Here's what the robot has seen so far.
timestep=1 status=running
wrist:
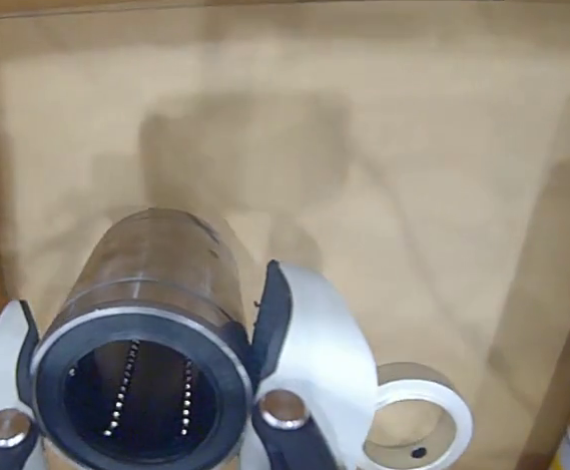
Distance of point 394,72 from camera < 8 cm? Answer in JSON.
{"answer": false}
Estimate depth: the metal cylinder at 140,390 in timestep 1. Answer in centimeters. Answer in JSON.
{"answer_cm": 10.9}
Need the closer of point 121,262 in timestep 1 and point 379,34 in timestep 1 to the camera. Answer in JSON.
{"answer": "point 121,262 in timestep 1"}
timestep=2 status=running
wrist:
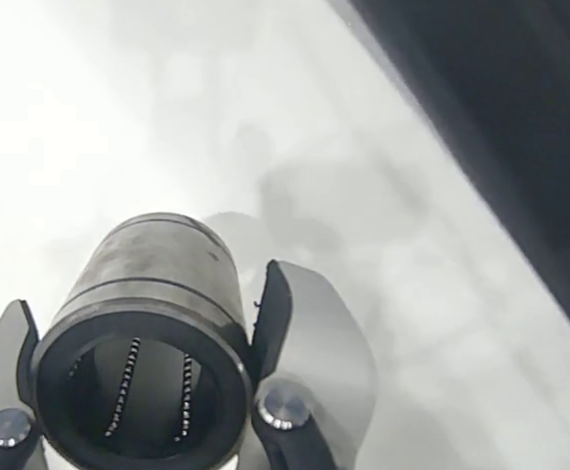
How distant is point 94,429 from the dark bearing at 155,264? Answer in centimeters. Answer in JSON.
{"answer_cm": 4.0}
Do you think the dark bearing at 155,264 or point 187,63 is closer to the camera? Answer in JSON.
{"answer": "dark bearing at 155,264"}
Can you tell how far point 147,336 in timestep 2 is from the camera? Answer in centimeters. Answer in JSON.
{"answer_cm": 9.0}
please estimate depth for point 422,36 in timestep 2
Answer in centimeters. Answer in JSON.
{"answer_cm": 85.7}
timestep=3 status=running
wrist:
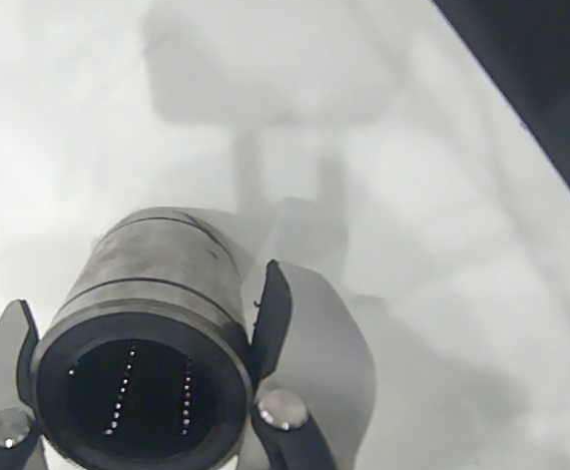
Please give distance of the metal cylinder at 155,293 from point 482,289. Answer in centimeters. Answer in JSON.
{"answer_cm": 12.0}
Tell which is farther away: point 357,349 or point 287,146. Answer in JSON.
{"answer": "point 287,146"}
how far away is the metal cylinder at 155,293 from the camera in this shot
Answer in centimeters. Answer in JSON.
{"answer_cm": 9.3}
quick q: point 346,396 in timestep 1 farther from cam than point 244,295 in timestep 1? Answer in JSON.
{"answer": false}
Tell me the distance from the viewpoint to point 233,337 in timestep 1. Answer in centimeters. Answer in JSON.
{"answer_cm": 9.9}
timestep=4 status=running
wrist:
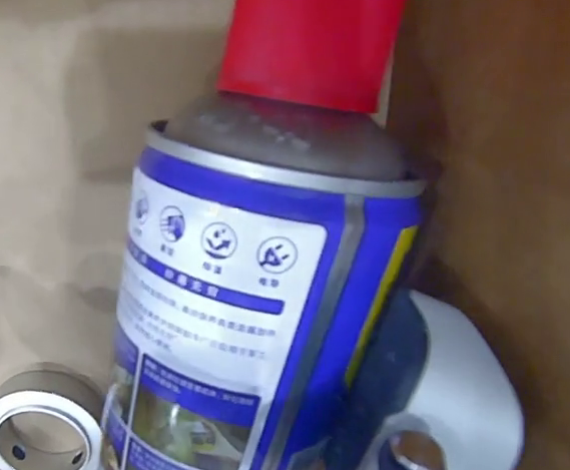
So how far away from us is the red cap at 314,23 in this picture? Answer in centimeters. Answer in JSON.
{"answer_cm": 10.0}
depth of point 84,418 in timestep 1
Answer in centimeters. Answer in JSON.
{"answer_cm": 9.5}
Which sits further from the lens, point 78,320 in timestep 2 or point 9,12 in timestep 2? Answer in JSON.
{"answer": "point 9,12 in timestep 2"}
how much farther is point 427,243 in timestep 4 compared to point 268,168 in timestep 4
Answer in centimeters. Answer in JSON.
{"answer_cm": 4.4}
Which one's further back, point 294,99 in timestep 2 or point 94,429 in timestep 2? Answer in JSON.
{"answer": "point 294,99 in timestep 2"}
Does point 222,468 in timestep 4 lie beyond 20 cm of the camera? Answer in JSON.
{"answer": false}
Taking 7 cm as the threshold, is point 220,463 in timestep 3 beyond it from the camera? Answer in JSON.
{"answer": true}
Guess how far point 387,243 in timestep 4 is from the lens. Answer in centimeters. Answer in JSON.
{"answer_cm": 9.8}
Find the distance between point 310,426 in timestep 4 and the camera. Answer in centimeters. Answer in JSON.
{"answer_cm": 10.3}
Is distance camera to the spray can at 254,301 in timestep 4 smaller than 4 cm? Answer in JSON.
{"answer": false}
